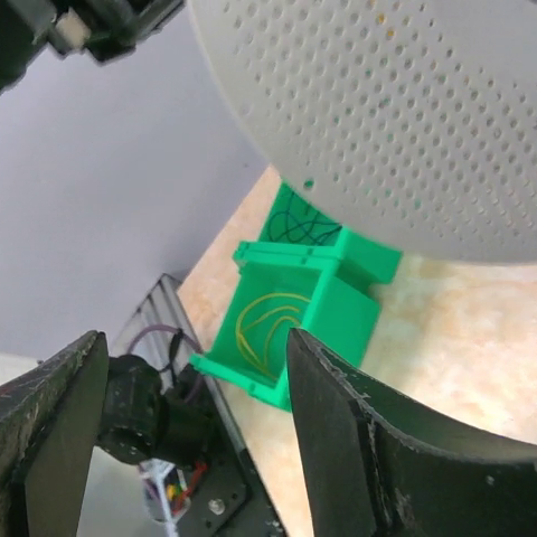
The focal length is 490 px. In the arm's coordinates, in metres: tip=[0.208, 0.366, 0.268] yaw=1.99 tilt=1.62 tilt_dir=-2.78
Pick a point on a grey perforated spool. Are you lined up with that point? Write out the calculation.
Grey perforated spool: at (464, 122)
Going straight down, the gripper lands at: (534, 517)
Offset right in the image ≈ 0.091 m, after correcting for the viewing angle (in raw pixels, the point is left of the landing spot)
Offset up in the image ≈ 0.033 m
Image right, in the arm's axes = (cos(yaw), sin(yaw)) = (cos(1.99), sin(1.99)) = (-0.407, 0.913)
Image up, in the arm's axes = (-sin(yaw), cos(yaw)) = (-0.913, -0.407)
Move = offset right × image right + offset up × image up = 0.091 × (-0.407, 0.913) + 0.033 × (-0.913, -0.407) = (-0.067, 0.070) m
New position = tip + move = (0.208, 0.366) + (-0.067, 0.070) = (0.141, 0.436) m
Length of the move = √((-0.067)² + 0.070²) = 0.097 m
Lined up (within 0.02 m)? 0.097 ≥ 0.02, so no
